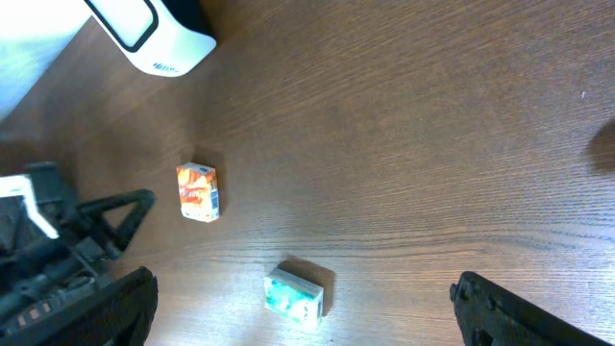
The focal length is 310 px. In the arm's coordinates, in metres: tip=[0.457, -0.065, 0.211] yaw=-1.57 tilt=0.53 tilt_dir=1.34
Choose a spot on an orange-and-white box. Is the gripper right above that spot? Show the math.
Orange-and-white box: at (197, 181)
Where the gripper would land: (428, 147)
Offset right in the picture ~ -0.276 m
Offset up in the picture ~ -0.074 m
Picture right, in the arm's axes = (cos(yaw), sin(yaw)) = (cos(-1.57), sin(-1.57)) = (0.001, -1.000)
Picture up, in the arm's axes = (-sin(yaw), cos(yaw)) = (1.000, 0.001)
Move = offset right * picture right + offset up * picture up = -0.276 * (0.001, -1.000) + (-0.074) * (1.000, 0.001) = (-0.074, 0.276) m
Target = tip + move = (0.457, -0.065) + (-0.074, 0.276) = (0.383, 0.211) m
Distance to move = sqrt((-0.074)**2 + 0.276**2) = 0.286 m
Lined up (within 0.02 m)? 0.286 >= 0.02, so no
